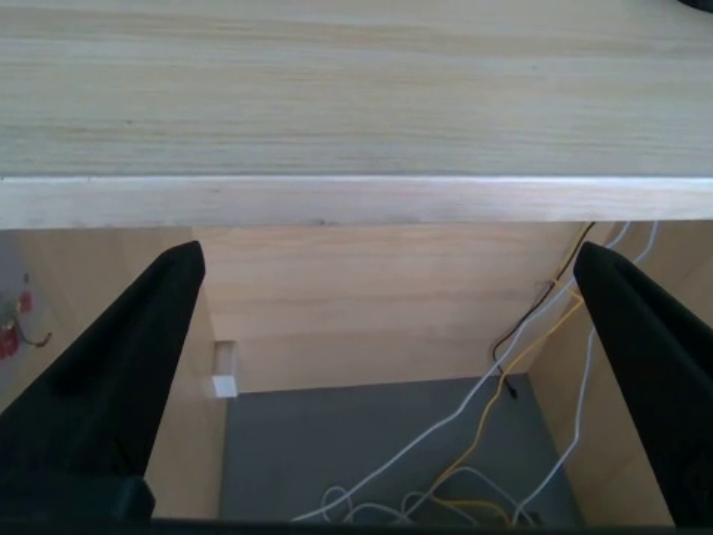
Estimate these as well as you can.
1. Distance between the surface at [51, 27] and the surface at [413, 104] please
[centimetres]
12.2 centimetres
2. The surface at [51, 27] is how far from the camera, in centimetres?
15.9 centimetres
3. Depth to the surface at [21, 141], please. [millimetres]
124 millimetres
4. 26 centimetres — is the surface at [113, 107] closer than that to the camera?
Yes
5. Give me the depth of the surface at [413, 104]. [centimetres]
14.3 centimetres
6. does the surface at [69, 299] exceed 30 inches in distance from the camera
No
